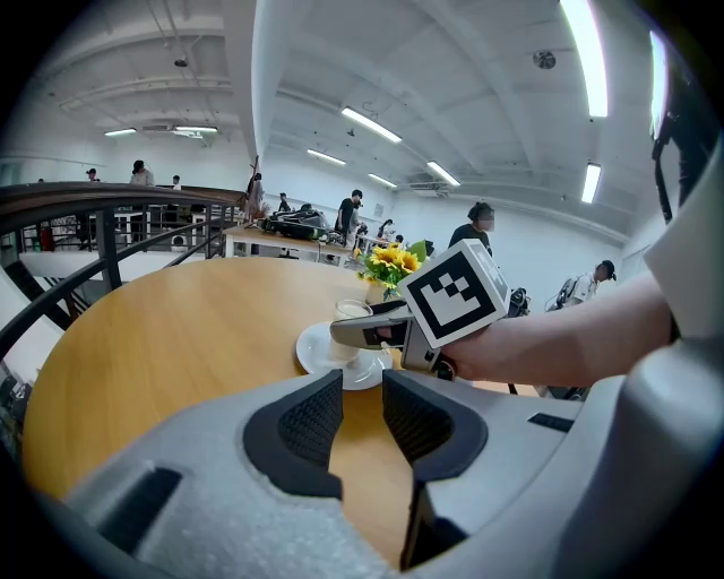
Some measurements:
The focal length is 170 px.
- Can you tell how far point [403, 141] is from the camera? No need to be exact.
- approx. 3.7m
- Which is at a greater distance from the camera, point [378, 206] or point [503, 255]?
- point [378, 206]
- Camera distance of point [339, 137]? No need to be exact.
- approx. 3.9m
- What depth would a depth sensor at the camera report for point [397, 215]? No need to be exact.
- approx. 6.6m
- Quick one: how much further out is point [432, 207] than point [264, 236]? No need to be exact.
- approx. 4.4m
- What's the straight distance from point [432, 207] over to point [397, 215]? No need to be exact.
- approx. 1.5m
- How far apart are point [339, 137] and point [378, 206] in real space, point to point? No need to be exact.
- approx. 3.2m
